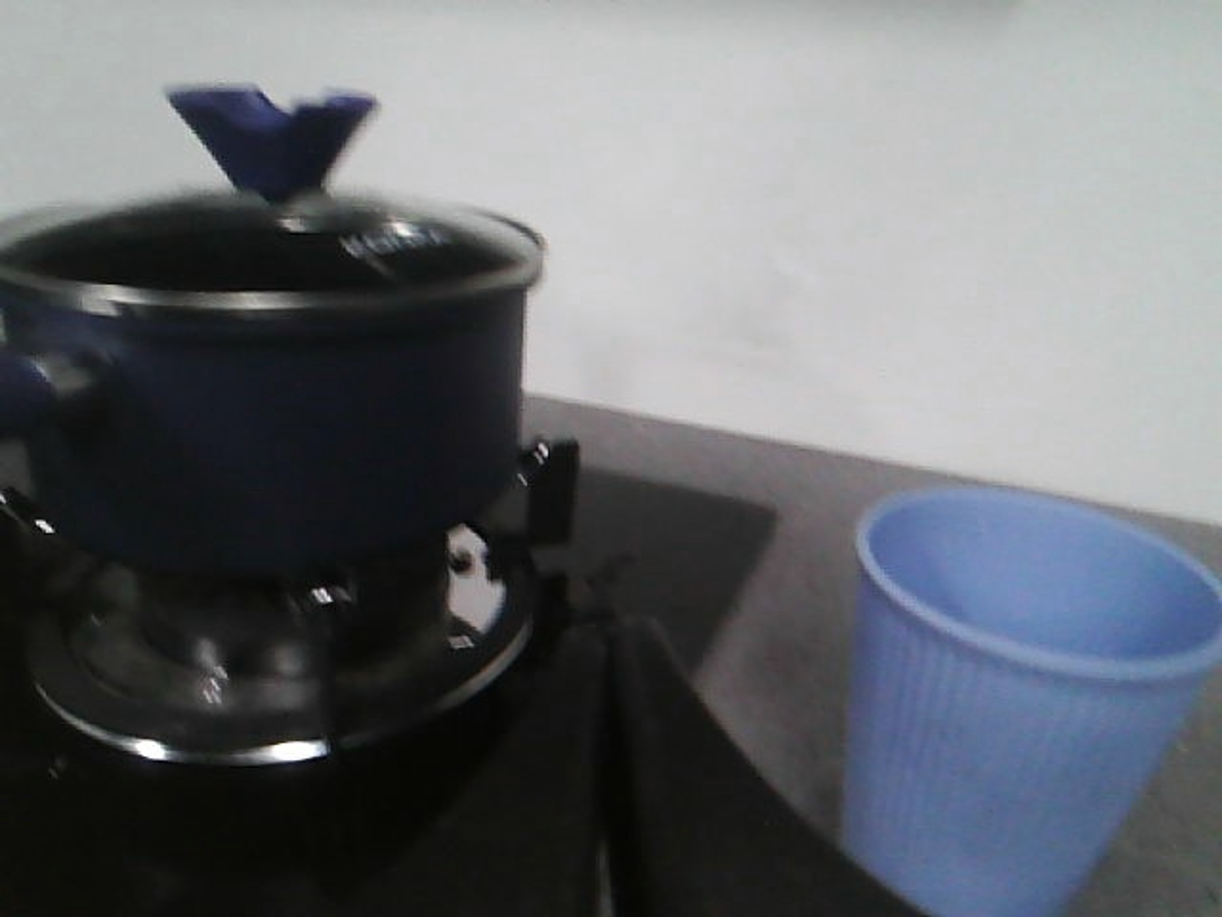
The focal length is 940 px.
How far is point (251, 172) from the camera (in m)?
0.294
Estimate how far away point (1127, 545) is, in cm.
24.2
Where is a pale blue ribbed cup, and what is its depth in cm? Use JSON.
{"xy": [1022, 690], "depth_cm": 19.6}
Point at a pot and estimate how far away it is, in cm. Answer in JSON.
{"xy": [270, 423], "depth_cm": 25.0}
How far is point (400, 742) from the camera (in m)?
0.298
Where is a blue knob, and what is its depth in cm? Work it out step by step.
Pixel: (273, 130)
Opposite edges: (263, 197), (271, 101)
Apparent span = √((271 - 263)² + (197 - 101)²) = 96 px
Real span ≈ 3.0 cm
Depth = focal length × real span / apparent span = 940 × 3.0 / 96 = 29.4 cm
